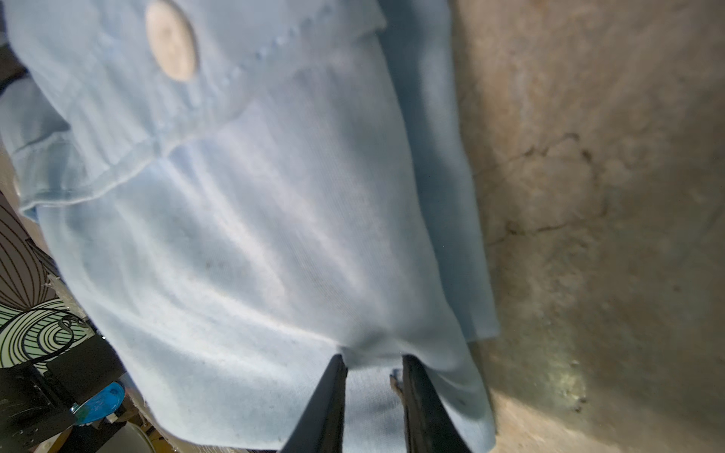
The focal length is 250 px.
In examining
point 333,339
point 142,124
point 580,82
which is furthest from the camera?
point 333,339

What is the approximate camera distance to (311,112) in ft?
0.173

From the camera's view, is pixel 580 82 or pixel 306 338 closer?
pixel 580 82

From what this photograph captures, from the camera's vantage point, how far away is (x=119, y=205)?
0.092 meters

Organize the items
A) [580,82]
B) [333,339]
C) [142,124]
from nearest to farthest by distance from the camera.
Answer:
[580,82] → [142,124] → [333,339]

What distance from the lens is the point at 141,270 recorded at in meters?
0.100

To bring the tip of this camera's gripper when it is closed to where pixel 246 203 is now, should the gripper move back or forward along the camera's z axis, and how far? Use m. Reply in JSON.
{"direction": "back", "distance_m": 0.027}

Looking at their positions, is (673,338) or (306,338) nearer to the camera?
(673,338)

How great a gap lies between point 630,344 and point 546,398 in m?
0.030

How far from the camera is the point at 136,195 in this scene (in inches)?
3.36

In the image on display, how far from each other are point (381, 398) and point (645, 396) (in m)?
0.084

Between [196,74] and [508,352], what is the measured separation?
10.9 centimetres

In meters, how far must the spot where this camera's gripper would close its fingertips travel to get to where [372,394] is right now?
0.023

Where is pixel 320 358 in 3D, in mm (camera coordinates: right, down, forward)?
(-22, 54, 107)

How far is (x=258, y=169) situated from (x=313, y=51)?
0.027m

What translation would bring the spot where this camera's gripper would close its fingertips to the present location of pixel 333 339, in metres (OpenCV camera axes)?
(-0.014, -0.008, 0.003)

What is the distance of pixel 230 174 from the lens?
65mm

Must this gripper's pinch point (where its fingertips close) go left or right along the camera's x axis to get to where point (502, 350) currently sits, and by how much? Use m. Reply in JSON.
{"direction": "right", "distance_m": 0.042}

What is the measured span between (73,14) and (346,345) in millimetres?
122

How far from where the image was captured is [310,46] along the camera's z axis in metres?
0.049

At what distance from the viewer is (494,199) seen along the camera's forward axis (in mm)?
63

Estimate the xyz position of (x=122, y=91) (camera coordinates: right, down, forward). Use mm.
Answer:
(-69, -34, 70)

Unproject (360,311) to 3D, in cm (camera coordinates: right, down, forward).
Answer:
(-0.4, 2.8, 8.8)

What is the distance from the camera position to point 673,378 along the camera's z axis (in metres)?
0.061

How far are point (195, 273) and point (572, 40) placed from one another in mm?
116

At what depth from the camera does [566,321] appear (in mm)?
67

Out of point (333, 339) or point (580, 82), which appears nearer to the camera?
point (580, 82)
